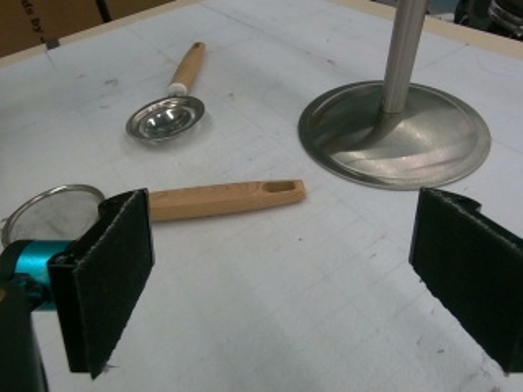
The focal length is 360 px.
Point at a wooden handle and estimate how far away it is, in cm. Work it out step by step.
Pixel: (224, 200)
Edges: (225, 185), (228, 213)
Size in pixels = sqrt((228 - 225)^2 + (213 - 185)^2) = 28 px
Real size: about 1.9 cm
Distance = focal length * real size / size in pixels = 360 * 1.9 / 28 = 24.4 cm
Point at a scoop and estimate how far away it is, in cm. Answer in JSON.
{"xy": [169, 116], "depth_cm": 32.8}
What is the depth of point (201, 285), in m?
0.210
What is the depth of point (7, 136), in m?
0.364
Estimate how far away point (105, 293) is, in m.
0.074
